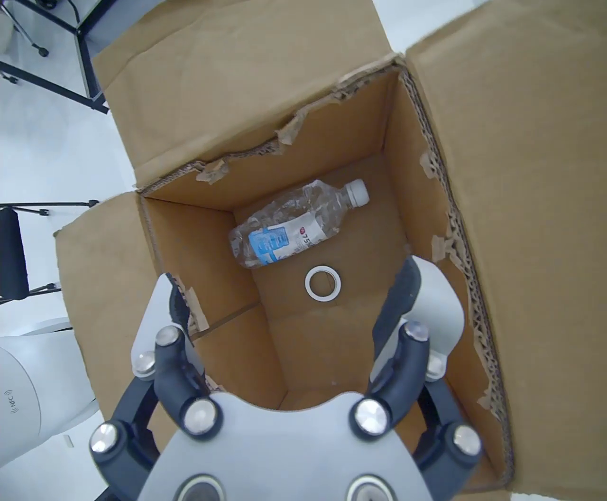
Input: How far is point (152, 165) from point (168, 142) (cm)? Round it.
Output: They're about 3 centimetres apart.
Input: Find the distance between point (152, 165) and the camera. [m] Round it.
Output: The camera is 0.20 metres from point (152, 165).
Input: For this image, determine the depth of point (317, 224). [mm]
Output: Around 264 millimetres.
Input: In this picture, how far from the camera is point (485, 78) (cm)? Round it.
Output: Approximately 10 centimetres.
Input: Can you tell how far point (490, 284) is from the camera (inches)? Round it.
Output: It's roughly 4 inches from the lens.
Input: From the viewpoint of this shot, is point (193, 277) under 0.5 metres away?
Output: Yes.
